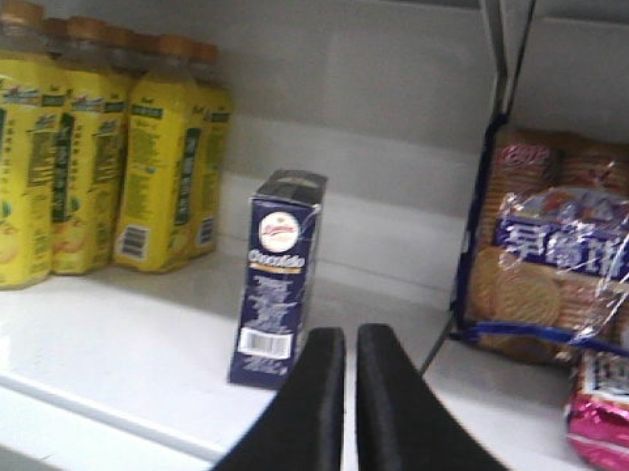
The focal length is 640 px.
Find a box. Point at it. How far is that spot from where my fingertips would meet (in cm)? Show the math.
Where the fingertips would meet: at (348, 374), depth ≈ 12.0 cm
Box: at (285, 226), depth ≈ 38.3 cm
Ahead = object depth - fingertip depth = 38.3 - 12.0 = 26.3 cm
Right of the fingertips ≈ -3.7 cm
Down from the fingertips ≈ -2.2 cm
Straight-line distance = √(ahead² + right² + down²) = √(26.3² + (-3.7)² + (-2.2)²) = 26.6 cm
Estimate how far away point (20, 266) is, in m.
0.497
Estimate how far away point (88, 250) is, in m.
0.558
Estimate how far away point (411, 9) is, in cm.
60.8
